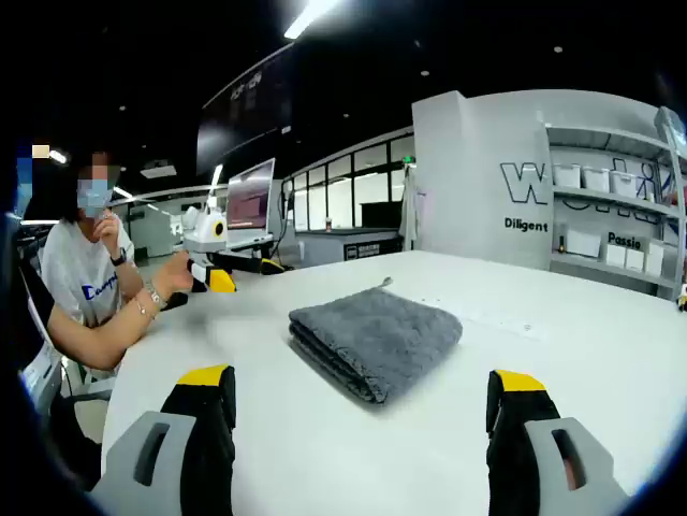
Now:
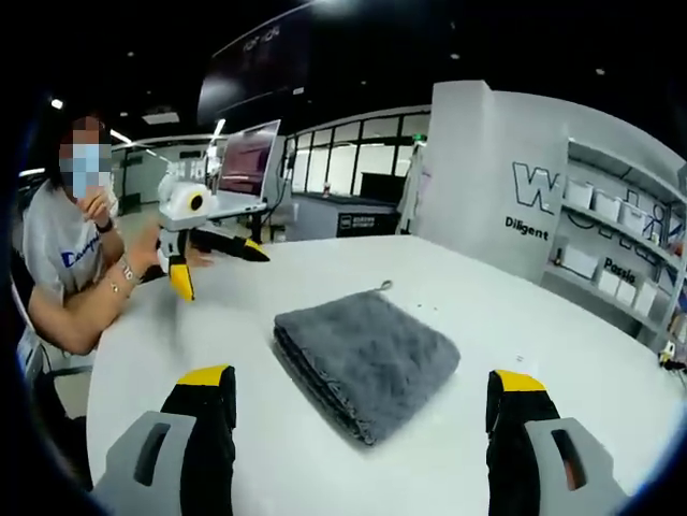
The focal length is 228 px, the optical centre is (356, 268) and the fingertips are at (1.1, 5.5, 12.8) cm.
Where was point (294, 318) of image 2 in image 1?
[305, 310]
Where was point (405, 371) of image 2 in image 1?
[408, 337]
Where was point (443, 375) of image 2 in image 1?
[446, 341]
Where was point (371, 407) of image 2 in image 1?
[378, 365]
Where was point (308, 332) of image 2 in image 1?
[318, 317]
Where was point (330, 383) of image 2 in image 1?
[338, 350]
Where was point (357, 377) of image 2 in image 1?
[364, 344]
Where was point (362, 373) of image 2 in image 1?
[368, 341]
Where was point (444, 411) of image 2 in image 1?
[451, 373]
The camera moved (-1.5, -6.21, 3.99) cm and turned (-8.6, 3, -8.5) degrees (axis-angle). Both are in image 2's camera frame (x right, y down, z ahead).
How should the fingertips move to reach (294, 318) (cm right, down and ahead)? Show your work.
Same point in image 1: (305, 310)
Lens distortion: small
Corrected for the turn = (305, 310) rotated by (8.6, -3, 8.5) degrees = (290, 267)
Shift in y = 267 - 318 = -51 px
Pixels from centre = 267 - 268 = -1 px
Depth = (focal length × move down - pixels from centre × move ahead) / shift = (228 × (-6.21) - (-1) × 3.99) / (-51) = (-1415.88 - (-3.99)) / (-51) = -1411.89 / (-51) = 27.7 cm
Right of the camera ≈ -7.8 cm
Down from the camera ≈ 6.3 cm
From the fingertips = (right, down, depth) - fingertips = (-7.8, 6.3, 27.7) - (1.1, 5.5, 12.8) = (-8.9, 0.8, 14.9) cm
Between the fingers? no
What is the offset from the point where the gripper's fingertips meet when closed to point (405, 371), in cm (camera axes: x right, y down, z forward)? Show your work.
Same point in image 1: (408, 337)
Lens distortion: too large to triangulate
Depth by eye ≈ 22.3 cm
Right of the camera ≈ 5.3 cm
Down from the camera ≈ 11.0 cm
From the fingertips = (right, down, depth) - fingertips = (5.3, 11.0, 22.3) - (1.1, 5.5, 12.8) = (4.2, 5.5, 9.5) cm
Between the fingers? no
